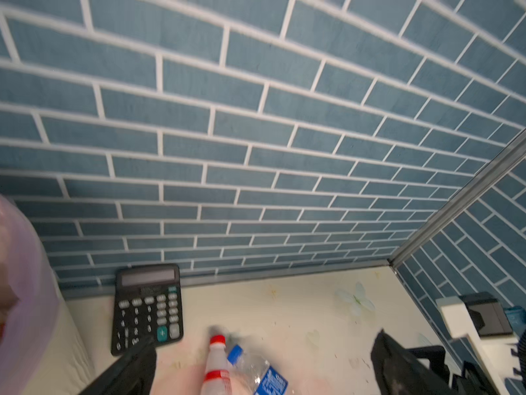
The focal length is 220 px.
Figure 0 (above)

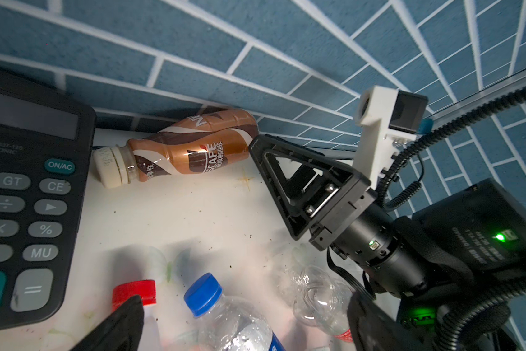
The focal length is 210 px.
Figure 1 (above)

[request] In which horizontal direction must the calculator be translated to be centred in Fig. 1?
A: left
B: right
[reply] B: right
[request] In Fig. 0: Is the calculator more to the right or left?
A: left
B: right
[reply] A: left
